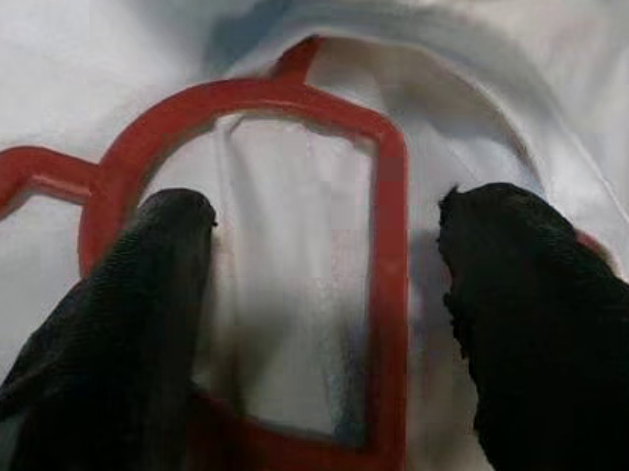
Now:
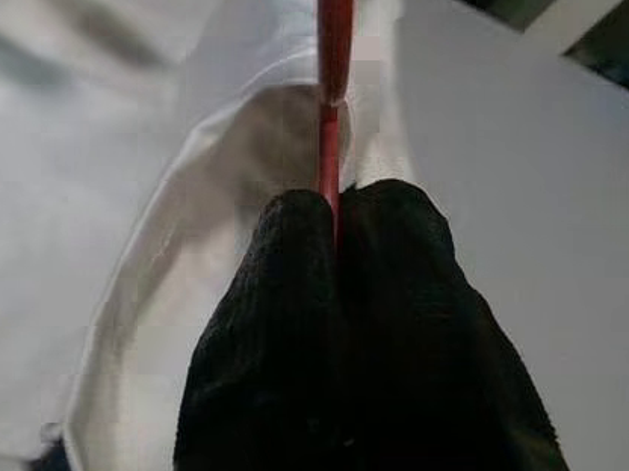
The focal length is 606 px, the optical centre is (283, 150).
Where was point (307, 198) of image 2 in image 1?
on the gripper
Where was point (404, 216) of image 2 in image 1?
on the gripper
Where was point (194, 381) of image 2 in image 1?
on the gripper
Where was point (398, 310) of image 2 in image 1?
on the gripper
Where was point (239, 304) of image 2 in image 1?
on the gripper
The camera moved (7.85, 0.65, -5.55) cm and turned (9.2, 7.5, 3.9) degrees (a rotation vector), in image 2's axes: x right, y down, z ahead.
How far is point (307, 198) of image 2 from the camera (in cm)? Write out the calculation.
Match in image 1: it moves with the camera, so can't triangulate
Depth ≈ 8.5 cm
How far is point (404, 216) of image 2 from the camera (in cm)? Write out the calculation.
Match in image 1: it moves with the camera, so can't triangulate
Depth ≈ 8.2 cm
